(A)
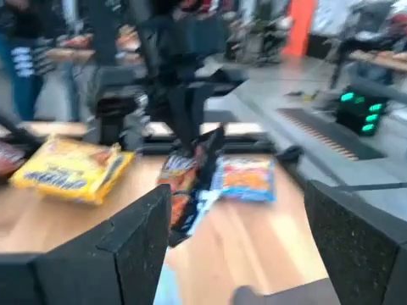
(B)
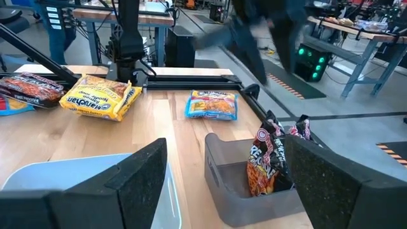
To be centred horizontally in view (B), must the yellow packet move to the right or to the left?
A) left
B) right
B
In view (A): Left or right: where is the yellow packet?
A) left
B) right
A
